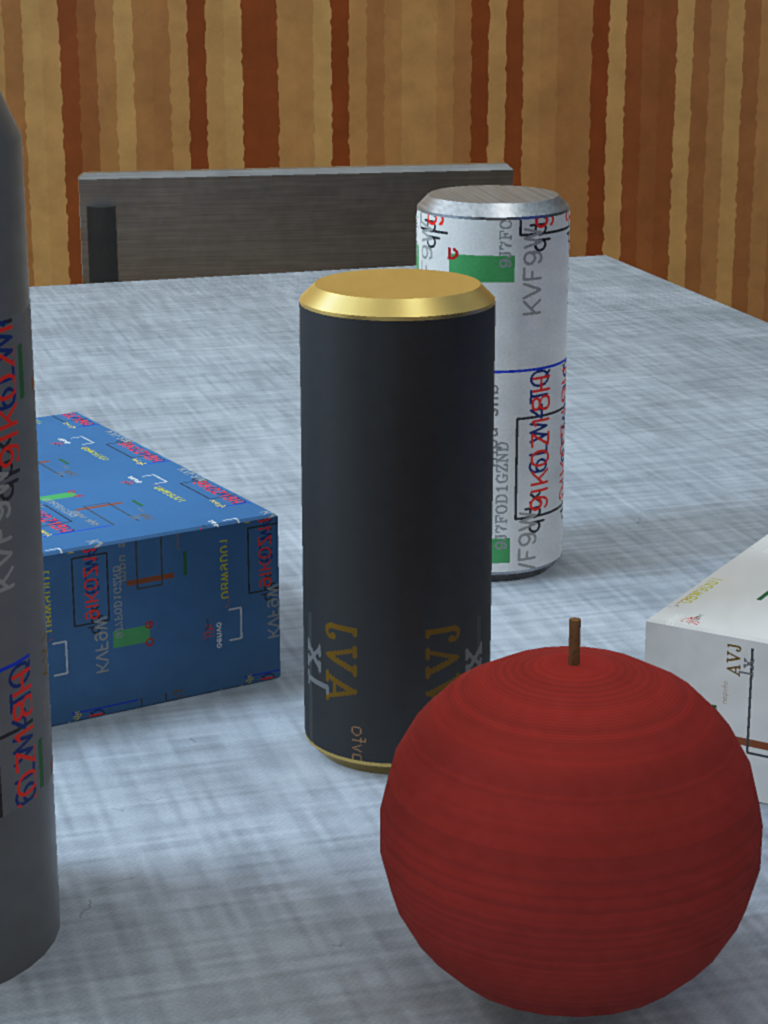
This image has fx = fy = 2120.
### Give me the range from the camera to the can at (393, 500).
Roughly 56.3 centimetres from the viewpoint.

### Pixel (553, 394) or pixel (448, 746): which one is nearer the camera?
Pretty sure it's pixel (448, 746).

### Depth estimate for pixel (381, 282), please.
Maybe 57.4 centimetres.

